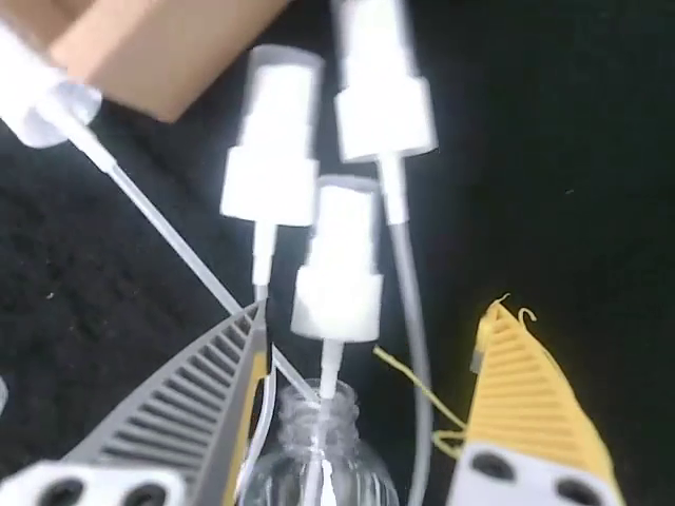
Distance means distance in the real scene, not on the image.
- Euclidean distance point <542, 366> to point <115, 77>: 10.4 cm.
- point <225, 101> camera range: 14.0 cm.
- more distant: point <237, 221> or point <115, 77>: Point <237, 221>.
